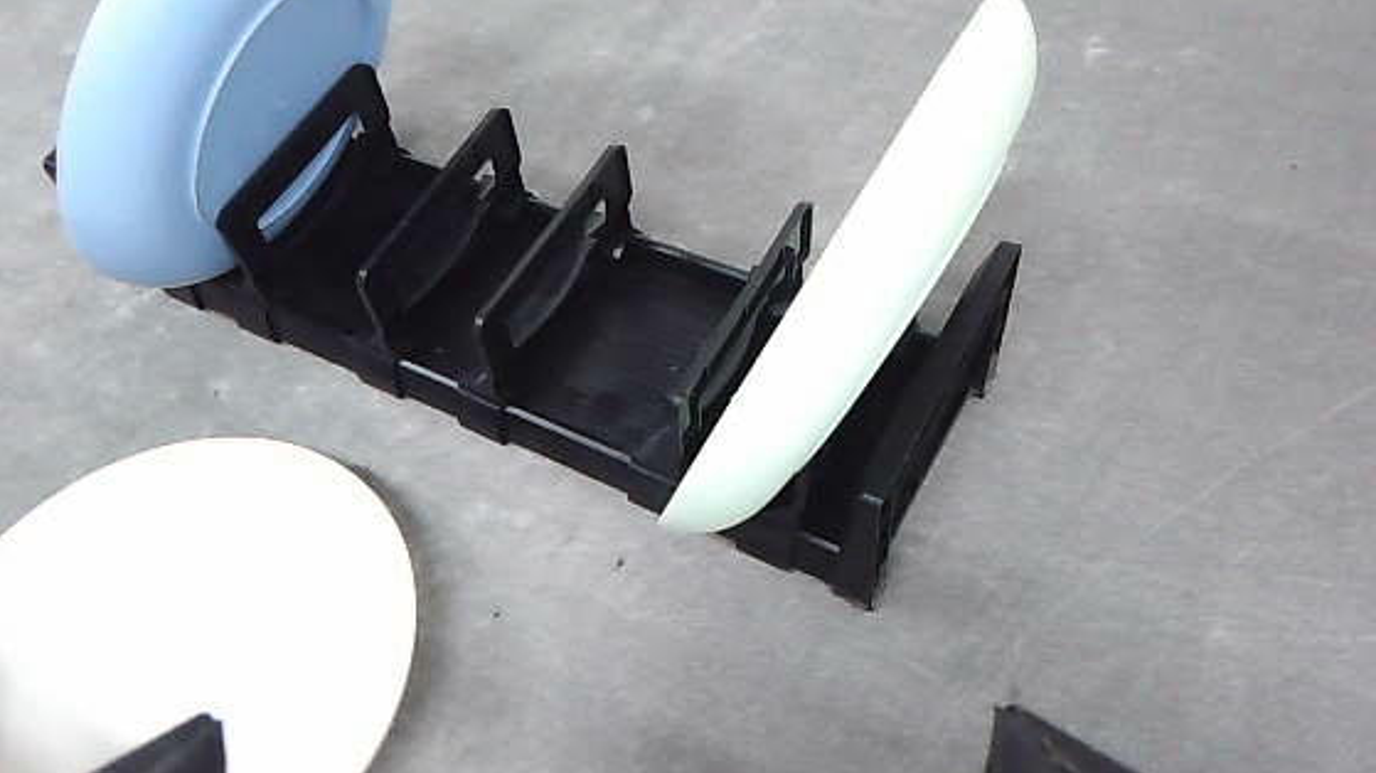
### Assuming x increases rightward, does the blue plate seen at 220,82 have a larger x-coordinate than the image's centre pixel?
no

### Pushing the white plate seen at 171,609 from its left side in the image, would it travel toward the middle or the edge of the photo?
the middle

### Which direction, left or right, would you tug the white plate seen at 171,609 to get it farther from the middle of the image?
left

